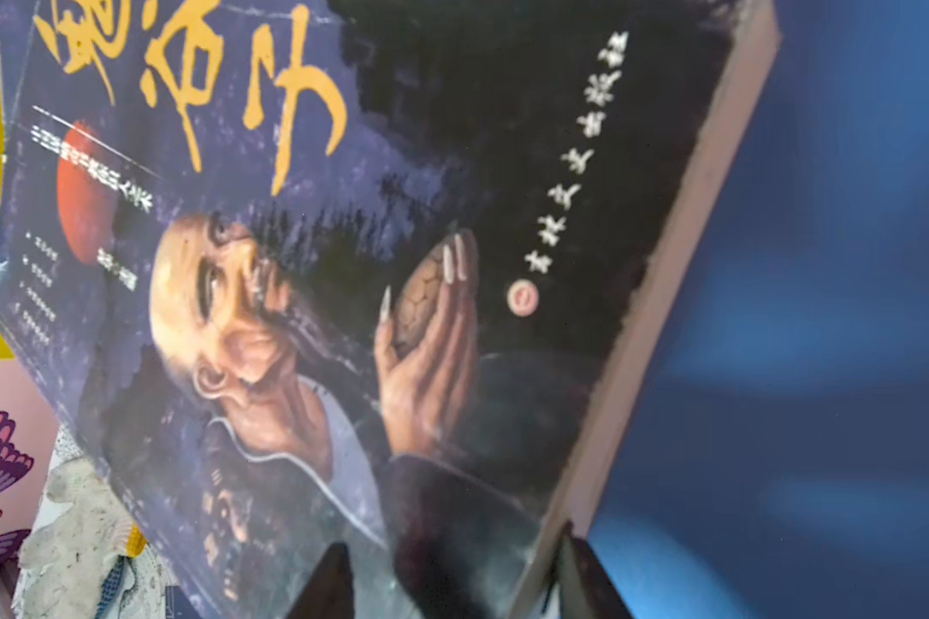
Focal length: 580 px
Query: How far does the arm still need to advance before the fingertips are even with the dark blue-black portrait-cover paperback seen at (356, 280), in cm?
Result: ~3.1 cm
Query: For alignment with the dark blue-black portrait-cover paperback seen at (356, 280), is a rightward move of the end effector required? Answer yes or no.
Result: no
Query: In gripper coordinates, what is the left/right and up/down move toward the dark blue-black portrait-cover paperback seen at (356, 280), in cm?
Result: 1.6 cm left and 3.5 cm up
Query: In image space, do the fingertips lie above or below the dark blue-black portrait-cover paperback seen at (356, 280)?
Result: below
